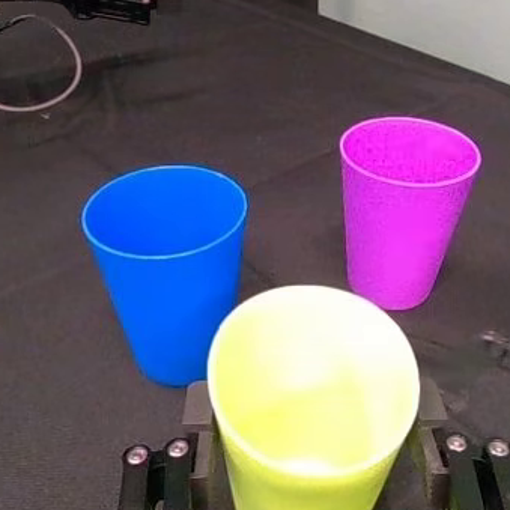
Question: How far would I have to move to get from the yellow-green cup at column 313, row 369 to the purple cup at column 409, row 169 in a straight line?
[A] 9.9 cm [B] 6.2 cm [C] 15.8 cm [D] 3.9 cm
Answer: [C] 15.8 cm

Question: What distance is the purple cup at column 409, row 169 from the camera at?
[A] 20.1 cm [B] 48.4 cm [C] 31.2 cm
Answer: [C] 31.2 cm

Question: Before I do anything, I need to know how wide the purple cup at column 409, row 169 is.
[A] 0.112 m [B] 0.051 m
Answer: [B] 0.051 m

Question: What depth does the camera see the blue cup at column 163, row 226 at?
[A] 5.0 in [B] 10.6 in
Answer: [B] 10.6 in

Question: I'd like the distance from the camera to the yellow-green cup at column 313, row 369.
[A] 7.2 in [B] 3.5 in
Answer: [A] 7.2 in

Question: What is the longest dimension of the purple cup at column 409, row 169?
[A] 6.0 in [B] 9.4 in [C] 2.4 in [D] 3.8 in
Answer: [D] 3.8 in

